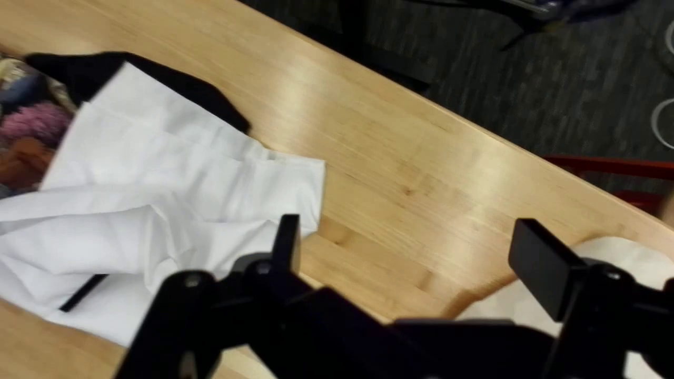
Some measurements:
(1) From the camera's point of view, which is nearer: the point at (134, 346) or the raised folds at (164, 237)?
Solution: the point at (134, 346)
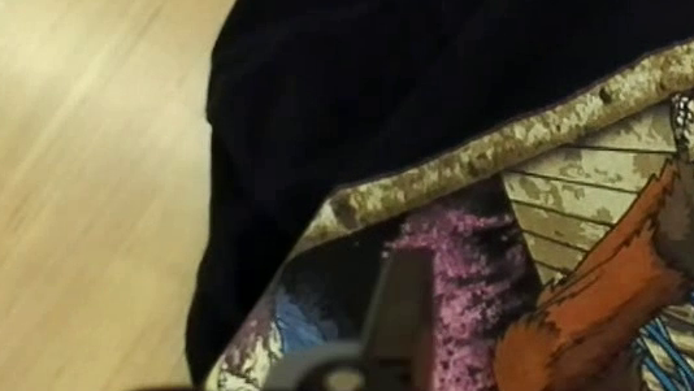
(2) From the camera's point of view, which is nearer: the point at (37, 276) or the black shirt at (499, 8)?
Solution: the black shirt at (499, 8)
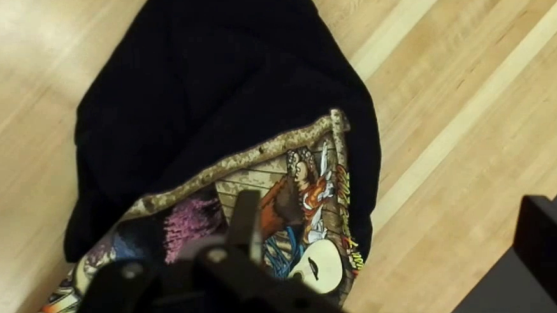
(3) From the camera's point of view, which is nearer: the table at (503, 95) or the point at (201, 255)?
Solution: the point at (201, 255)
